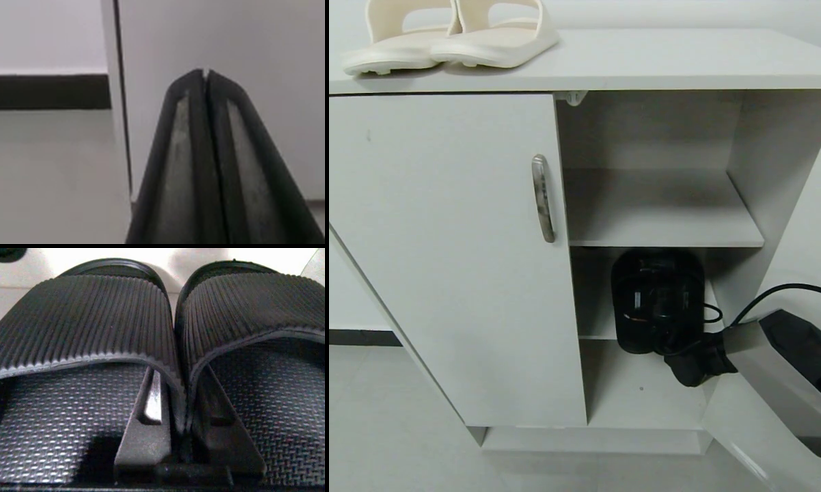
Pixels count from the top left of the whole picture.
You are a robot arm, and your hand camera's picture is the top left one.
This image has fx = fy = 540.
[INFO] shallower of pixel (322, 50) and pixel (77, 44): pixel (322, 50)
[INFO] pixel (30, 171) depth from viewpoint: 59.6 cm
[INFO] pixel (69, 206) camera range: 57.2 cm
[INFO] pixel (131, 19) distance from lens: 31.2 cm
